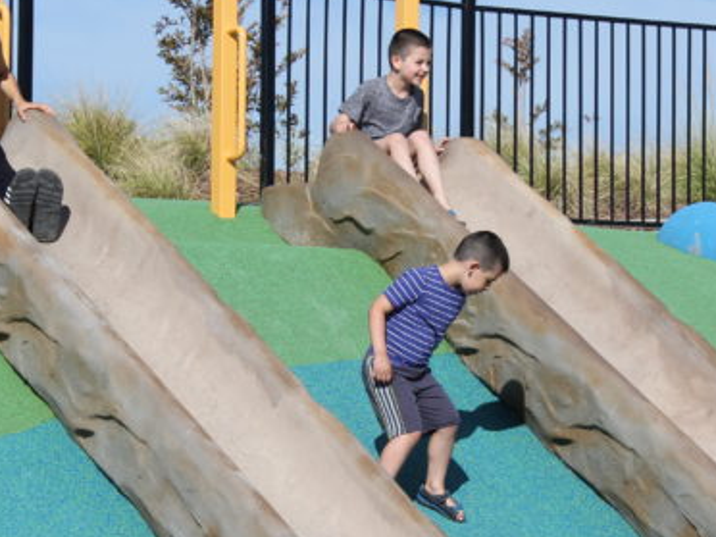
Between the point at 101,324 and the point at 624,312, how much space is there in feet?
10.6

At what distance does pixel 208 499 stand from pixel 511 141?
1355 cm

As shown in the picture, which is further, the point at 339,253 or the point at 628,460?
the point at 339,253

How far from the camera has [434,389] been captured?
8.49 m

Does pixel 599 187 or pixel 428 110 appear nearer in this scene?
pixel 428 110

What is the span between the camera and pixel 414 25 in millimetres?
13922

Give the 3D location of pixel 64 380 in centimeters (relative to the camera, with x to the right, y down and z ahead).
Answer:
(-138, 53, 831)

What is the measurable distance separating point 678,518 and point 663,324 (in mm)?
1778

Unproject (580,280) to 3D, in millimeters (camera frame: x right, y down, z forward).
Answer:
(1305, 68, 10348)

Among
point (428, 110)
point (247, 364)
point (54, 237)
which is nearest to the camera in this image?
point (247, 364)

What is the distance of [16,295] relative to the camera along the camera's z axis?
28.9 feet

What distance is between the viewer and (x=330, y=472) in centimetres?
781

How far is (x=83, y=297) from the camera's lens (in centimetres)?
846

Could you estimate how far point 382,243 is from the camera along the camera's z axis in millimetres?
10850

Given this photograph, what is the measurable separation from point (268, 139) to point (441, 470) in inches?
228

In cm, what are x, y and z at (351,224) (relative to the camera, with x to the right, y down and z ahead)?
(-4, -28, 1116)

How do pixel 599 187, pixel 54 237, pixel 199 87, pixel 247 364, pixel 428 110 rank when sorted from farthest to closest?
pixel 199 87
pixel 599 187
pixel 428 110
pixel 54 237
pixel 247 364

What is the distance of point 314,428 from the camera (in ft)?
26.1

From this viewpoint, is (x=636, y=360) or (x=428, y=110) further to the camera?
(x=428, y=110)

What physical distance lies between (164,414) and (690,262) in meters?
6.23

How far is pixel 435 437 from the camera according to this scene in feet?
27.8

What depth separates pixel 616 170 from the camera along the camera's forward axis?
66.1 feet

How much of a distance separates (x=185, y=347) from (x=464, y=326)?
1.73 m
